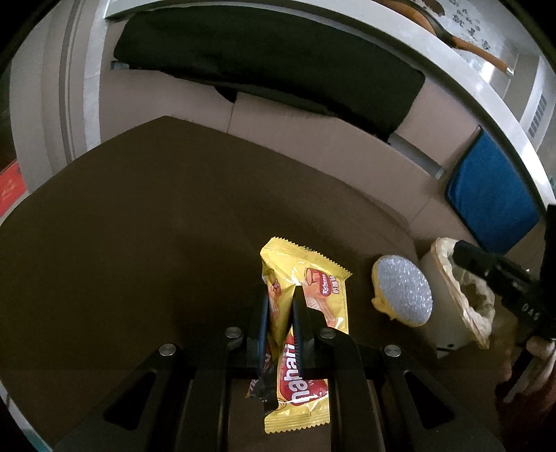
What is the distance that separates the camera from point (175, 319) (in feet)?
0.46

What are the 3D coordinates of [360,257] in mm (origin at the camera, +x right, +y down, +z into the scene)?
(105, 29, 261)

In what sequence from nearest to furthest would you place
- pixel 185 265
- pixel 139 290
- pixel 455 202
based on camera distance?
pixel 139 290 → pixel 185 265 → pixel 455 202

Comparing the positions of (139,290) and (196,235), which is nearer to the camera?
(139,290)

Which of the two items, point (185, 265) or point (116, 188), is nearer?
point (185, 265)

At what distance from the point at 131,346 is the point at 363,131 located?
42.9 cm

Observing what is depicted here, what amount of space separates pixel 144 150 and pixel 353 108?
13.52 inches

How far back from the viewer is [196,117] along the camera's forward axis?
0.39 metres

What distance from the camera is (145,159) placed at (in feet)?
0.83

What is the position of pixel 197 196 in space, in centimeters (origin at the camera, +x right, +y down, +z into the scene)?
(-9.6, -4.5, 23.8)

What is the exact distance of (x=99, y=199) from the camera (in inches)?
7.11

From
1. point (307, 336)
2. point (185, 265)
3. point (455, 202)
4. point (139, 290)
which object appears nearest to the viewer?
point (307, 336)

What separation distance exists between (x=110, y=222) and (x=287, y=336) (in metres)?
0.20

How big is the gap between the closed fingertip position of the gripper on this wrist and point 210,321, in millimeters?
64

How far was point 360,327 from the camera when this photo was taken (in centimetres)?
18.9

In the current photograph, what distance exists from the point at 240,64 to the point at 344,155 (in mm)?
252

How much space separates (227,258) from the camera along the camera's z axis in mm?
195

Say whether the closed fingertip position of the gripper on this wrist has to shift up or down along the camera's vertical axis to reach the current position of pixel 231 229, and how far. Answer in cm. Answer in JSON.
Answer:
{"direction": "up", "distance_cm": 4.0}

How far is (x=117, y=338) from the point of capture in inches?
4.32

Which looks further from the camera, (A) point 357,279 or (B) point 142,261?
(A) point 357,279

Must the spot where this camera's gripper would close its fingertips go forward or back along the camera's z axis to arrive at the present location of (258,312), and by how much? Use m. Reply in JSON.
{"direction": "back", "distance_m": 0.037}

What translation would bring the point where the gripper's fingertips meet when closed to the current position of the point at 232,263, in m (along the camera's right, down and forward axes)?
(-0.042, -0.009, 0.064)

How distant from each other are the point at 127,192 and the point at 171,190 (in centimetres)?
5.7

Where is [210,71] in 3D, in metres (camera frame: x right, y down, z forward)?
(-0.124, -0.294, 0.288)

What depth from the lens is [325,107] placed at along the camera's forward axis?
0.31 meters

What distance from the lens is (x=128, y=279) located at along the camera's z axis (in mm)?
144

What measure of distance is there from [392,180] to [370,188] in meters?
0.05
